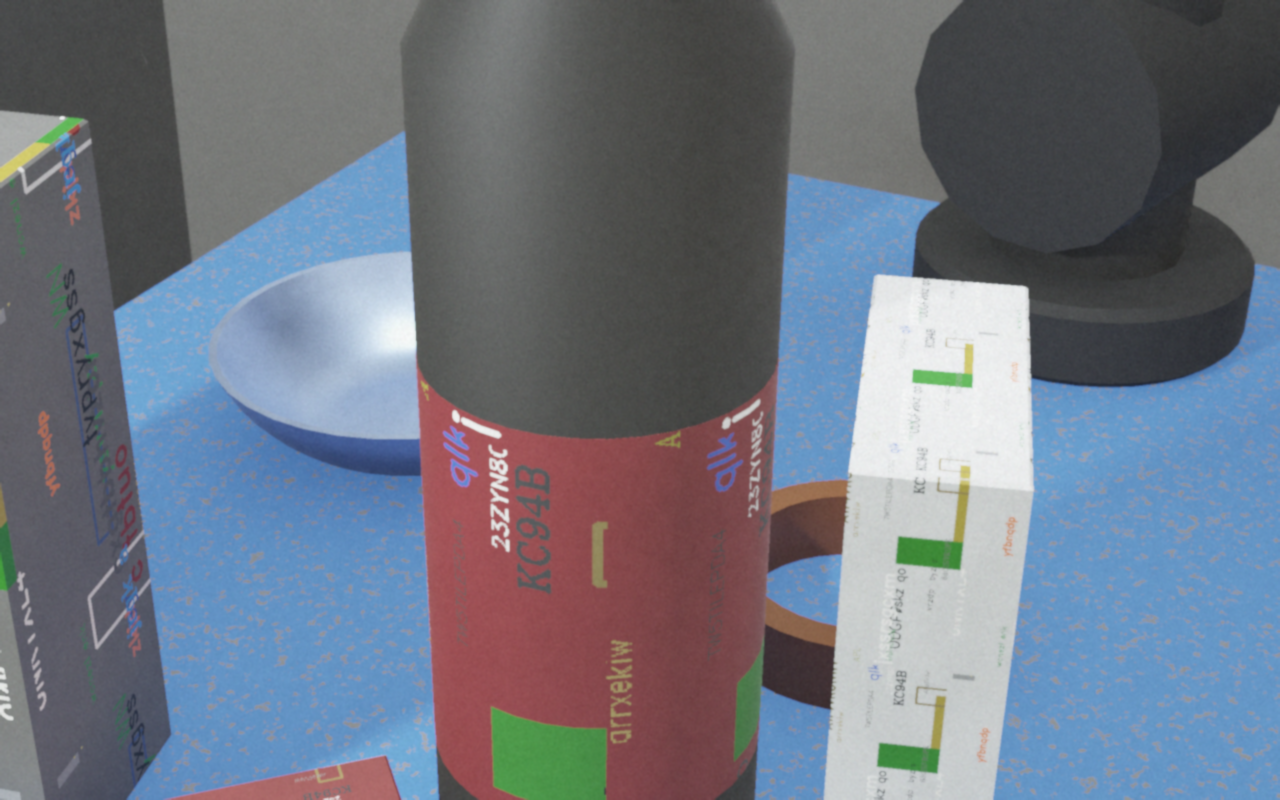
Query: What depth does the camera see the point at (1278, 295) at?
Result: Approx. 85.3 centimetres
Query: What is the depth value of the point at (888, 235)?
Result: Approx. 90.3 centimetres
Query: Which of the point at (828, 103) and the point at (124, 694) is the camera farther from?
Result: The point at (828, 103)
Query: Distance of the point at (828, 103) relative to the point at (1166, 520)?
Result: Approx. 285.0 centimetres
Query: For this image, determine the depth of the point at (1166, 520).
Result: Approx. 69.4 centimetres
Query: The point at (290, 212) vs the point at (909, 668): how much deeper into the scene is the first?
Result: Approx. 50.9 centimetres
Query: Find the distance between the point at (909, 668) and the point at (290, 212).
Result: Approx. 57.4 centimetres
